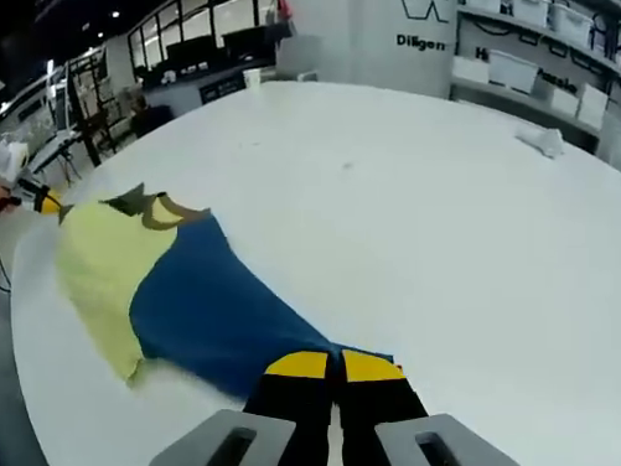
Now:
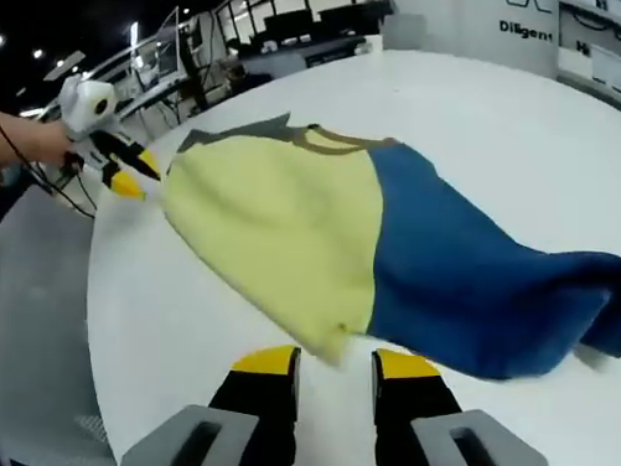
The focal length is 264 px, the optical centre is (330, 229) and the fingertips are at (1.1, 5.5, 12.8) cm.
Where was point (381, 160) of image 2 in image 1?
[181, 237]
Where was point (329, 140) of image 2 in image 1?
[166, 211]
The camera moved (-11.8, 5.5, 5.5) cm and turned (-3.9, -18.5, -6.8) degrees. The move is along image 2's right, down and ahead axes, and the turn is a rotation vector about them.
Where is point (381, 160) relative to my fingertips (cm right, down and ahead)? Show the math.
Match in image 1: (181, 237)
Lens distortion: too large to triangulate
Depth by eye: about 24.9 cm
Right of the camera: about 5.0 cm
Down from the camera: about -6.8 cm
From the fingertips = (right, down, depth) - fingertips = (5.0, -6.8, 24.9) - (1.1, 5.5, 12.8) = (3.9, -12.3, 12.1) cm
Between the fingers? no
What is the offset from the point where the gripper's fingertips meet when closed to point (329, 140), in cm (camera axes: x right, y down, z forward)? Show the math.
Match in image 1: (166, 211)
Lens distortion: too large to triangulate
Depth by eye: about 31.7 cm
Right of the camera: about -0.2 cm
Down from the camera: about -11.2 cm
From the fingertips = (right, down, depth) - fingertips = (-0.2, -11.2, 31.7) - (1.1, 5.5, 12.8) = (-1.3, -16.7, 18.9) cm
Between the fingers? no
